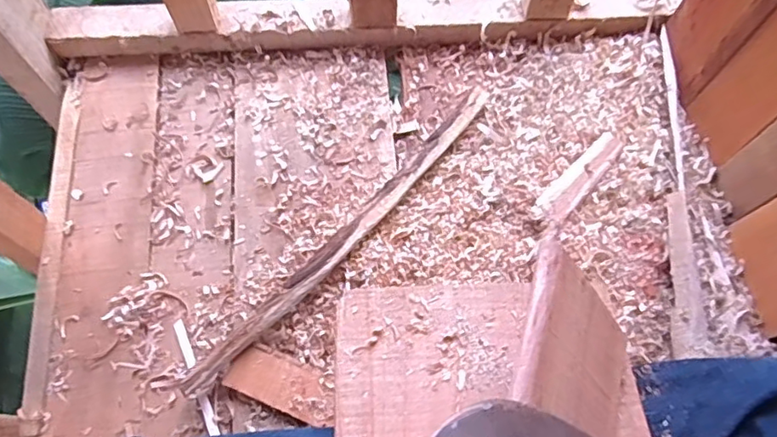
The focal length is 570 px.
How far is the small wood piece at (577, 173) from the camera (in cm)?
61.0
